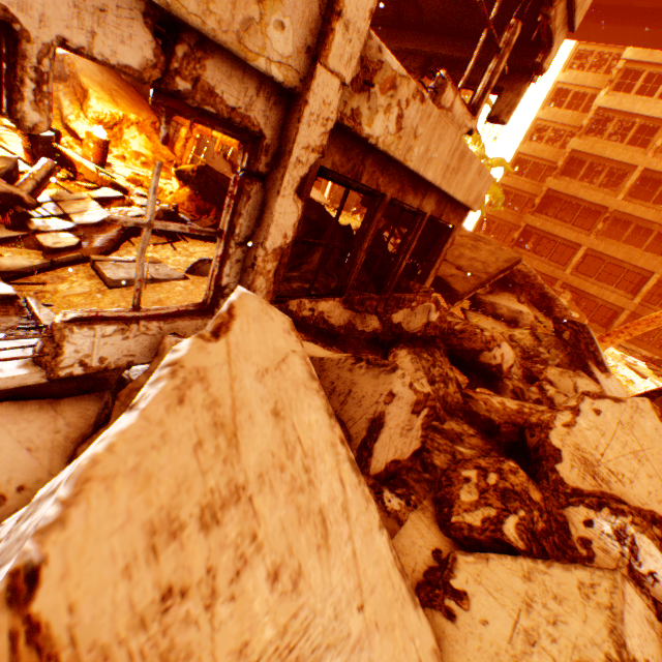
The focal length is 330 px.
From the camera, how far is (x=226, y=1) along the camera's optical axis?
187 cm

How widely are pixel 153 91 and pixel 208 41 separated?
17.5 inches

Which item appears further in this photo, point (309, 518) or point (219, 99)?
point (219, 99)

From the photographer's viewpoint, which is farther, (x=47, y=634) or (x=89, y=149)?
(x=89, y=149)

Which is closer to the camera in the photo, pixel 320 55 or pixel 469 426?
pixel 320 55

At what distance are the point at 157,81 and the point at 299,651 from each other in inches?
121

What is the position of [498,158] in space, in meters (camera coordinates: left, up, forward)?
(-11.13, 11.48, 22.06)

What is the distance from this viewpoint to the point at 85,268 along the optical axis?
448 cm

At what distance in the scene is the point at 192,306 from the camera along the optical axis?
10.0ft

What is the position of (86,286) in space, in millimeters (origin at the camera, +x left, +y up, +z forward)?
(3083, 567, 4172)

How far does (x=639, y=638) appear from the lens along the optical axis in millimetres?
2074

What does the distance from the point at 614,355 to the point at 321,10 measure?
1060 inches

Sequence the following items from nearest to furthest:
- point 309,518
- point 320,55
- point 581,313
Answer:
point 309,518
point 320,55
point 581,313

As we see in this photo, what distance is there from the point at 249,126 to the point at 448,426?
3.88m

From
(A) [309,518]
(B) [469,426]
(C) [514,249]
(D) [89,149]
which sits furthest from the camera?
(C) [514,249]

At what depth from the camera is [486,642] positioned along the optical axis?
6.70ft

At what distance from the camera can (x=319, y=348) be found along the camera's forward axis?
3252mm

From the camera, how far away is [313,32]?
7.61ft

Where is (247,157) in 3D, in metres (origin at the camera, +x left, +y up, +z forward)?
(0.66, 1.38, 2.63)

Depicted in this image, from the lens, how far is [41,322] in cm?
272

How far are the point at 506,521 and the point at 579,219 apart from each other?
44.5 m

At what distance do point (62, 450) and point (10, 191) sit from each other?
14.7ft

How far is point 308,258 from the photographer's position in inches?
229
